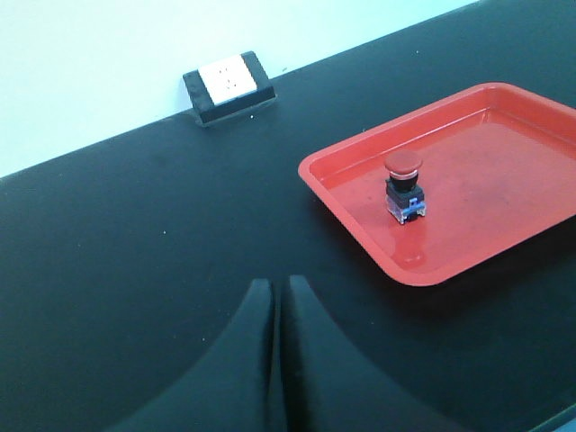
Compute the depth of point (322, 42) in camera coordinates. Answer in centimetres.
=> 91.3
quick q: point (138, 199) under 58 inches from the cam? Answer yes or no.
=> Yes.
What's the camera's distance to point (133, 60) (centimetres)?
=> 79.6
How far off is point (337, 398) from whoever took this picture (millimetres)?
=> 65
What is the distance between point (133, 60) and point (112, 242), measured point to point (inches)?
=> 14.5
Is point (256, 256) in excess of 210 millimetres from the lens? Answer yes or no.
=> Yes.
